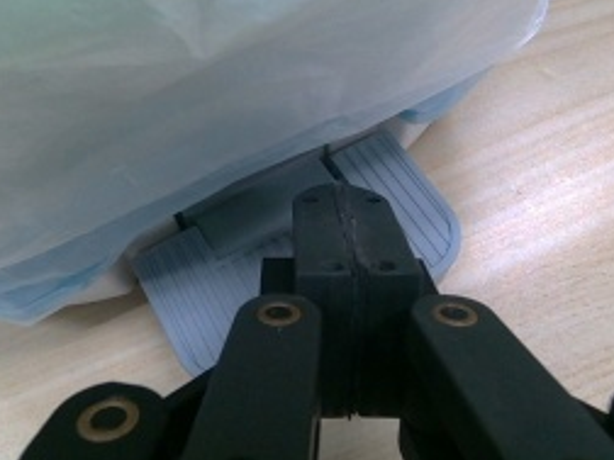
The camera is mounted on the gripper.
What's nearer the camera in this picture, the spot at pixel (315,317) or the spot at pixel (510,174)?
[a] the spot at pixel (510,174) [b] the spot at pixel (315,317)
b
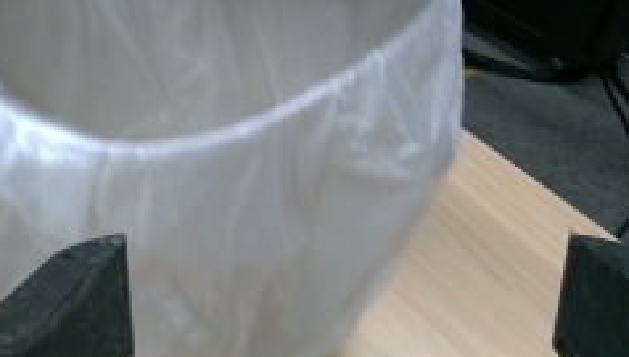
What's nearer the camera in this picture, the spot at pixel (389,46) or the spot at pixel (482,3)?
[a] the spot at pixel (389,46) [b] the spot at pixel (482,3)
a
